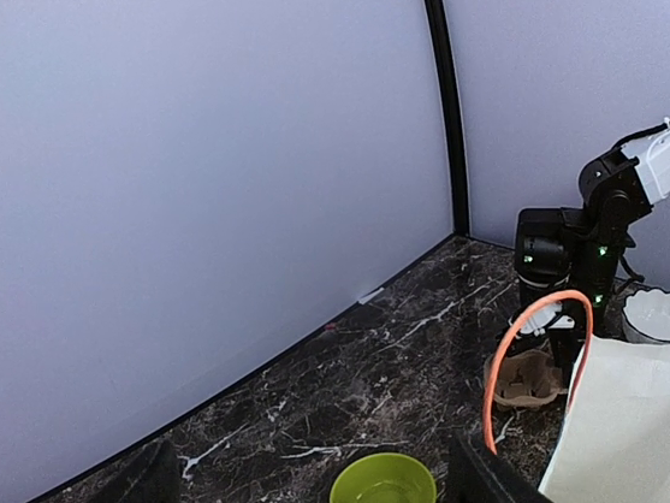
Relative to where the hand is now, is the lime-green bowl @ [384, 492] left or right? right
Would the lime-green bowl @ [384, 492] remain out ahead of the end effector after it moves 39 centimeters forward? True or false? false
